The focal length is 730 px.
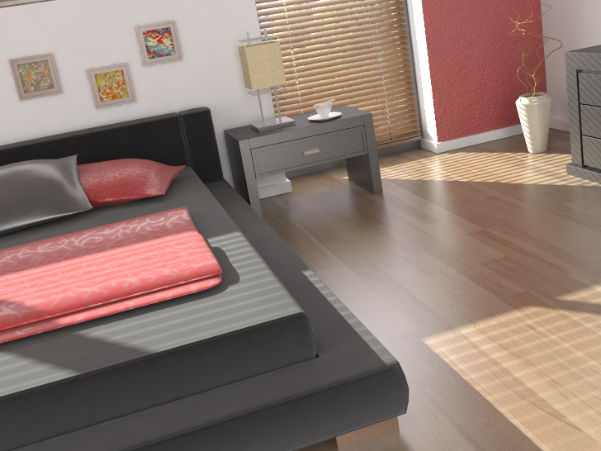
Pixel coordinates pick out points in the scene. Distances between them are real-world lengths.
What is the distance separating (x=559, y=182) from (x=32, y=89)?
261 centimetres

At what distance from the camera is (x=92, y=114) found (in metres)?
3.75

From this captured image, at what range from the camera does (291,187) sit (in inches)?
167

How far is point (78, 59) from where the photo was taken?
3.67m

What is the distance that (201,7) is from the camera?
376 cm

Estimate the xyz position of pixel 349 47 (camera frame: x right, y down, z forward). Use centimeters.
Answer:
(29, -106, 433)

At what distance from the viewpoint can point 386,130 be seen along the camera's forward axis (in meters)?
4.50

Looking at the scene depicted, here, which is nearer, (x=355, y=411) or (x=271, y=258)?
(x=355, y=411)

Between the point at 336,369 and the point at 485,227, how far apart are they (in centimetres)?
151

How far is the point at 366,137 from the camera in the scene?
12.2ft

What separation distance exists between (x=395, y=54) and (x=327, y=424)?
123 inches

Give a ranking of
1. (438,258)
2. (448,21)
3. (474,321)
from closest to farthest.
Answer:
(474,321) < (438,258) < (448,21)

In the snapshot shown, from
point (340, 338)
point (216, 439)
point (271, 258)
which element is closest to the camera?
point (216, 439)

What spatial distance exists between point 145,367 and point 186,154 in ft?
7.05

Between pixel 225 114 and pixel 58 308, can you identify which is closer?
pixel 58 308

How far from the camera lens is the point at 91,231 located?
2.66 meters

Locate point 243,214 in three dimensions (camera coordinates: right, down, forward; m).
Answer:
(-0.24, -0.05, 3.16)

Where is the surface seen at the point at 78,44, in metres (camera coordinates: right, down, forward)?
(-1.10, -0.90, 3.65)

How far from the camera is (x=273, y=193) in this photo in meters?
4.10

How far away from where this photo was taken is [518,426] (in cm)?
173

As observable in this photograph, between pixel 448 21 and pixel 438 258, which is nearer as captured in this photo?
pixel 438 258

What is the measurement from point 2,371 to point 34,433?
0.19m

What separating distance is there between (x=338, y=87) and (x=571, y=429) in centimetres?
300
